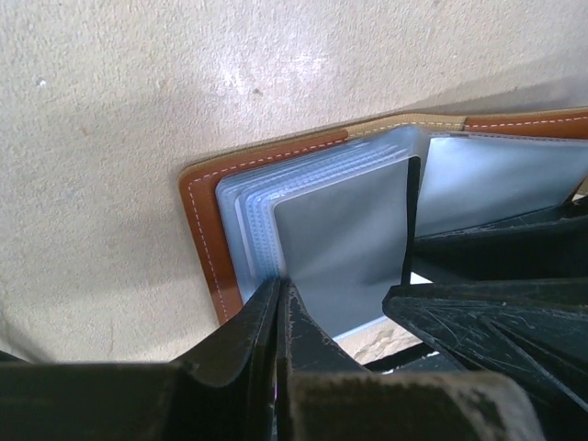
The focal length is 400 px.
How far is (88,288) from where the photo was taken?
13.6 cm

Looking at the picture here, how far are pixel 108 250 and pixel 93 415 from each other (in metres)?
0.110

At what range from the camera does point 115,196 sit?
0.391ft

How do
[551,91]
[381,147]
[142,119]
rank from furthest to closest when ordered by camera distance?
[551,91], [381,147], [142,119]

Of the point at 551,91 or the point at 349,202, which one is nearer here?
the point at 349,202

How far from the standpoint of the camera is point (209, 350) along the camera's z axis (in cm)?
8.2

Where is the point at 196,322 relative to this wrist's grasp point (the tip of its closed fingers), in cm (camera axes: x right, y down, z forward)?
(-3.6, 1.7, 1.8)

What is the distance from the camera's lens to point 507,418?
0.030 metres

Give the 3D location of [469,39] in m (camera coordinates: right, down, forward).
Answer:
(0.059, -0.061, 0.131)

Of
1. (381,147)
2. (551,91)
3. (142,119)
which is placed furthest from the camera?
(551,91)

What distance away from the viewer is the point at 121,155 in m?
0.112

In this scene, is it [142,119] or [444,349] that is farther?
[444,349]

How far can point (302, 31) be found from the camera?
0.110 m

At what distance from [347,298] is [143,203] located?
0.091m

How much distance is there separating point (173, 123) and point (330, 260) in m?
0.074

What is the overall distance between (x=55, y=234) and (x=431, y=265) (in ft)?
0.473

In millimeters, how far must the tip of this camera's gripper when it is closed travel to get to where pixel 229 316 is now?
27

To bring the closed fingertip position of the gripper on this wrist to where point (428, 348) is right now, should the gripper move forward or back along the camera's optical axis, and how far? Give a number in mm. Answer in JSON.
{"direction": "forward", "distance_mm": 118}

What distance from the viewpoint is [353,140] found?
0.444 feet

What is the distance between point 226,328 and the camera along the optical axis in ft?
0.312

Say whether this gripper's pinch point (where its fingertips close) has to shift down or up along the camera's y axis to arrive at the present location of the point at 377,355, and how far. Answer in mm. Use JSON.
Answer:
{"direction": "down", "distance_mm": 59}

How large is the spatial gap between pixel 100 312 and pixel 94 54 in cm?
9.1

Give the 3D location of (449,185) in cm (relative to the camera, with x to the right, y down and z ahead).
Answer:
(6.0, -1.4, 15.1)

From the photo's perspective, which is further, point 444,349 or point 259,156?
point 444,349

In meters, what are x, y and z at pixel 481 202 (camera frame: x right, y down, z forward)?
(0.077, -0.007, 0.159)

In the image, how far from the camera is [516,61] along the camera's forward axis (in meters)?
0.143

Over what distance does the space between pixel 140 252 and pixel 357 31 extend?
0.324 ft
